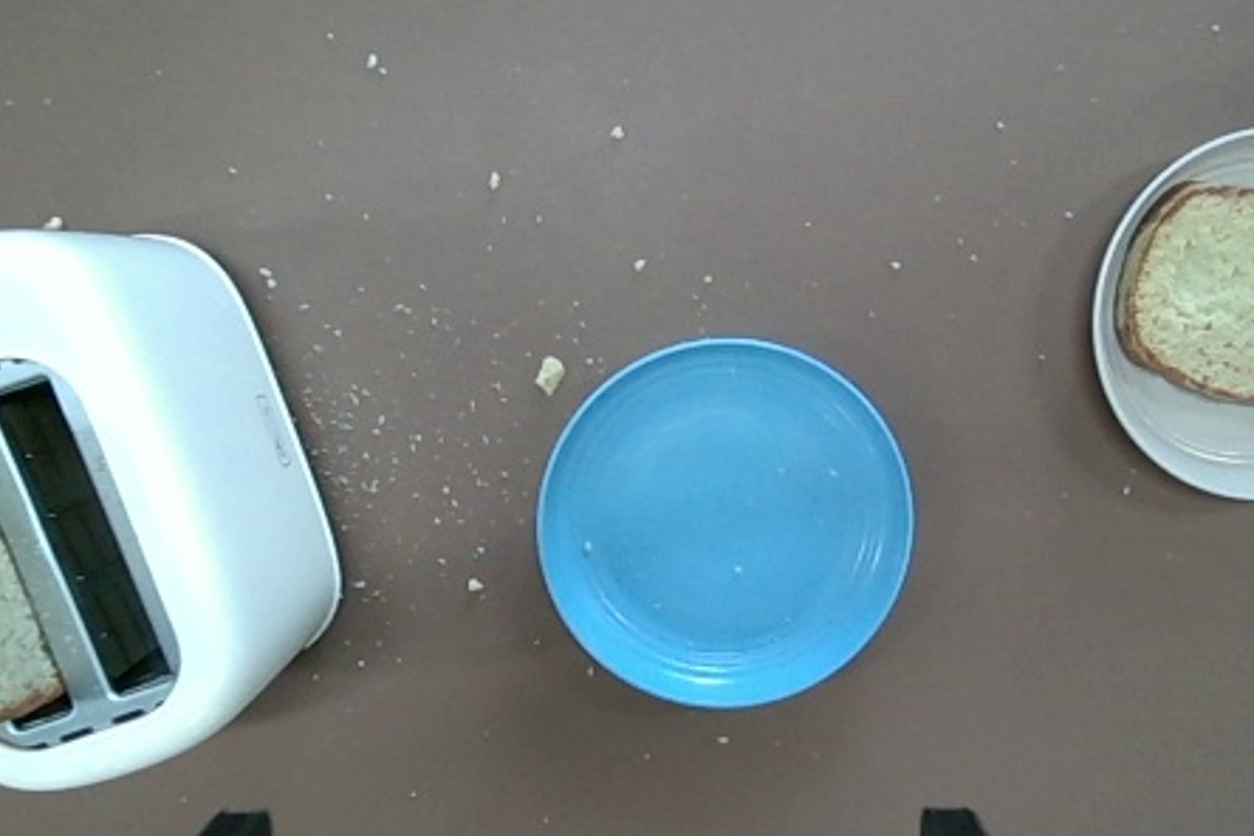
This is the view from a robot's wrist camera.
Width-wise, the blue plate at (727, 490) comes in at 19.7 cm.
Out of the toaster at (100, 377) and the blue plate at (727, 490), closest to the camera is the toaster.
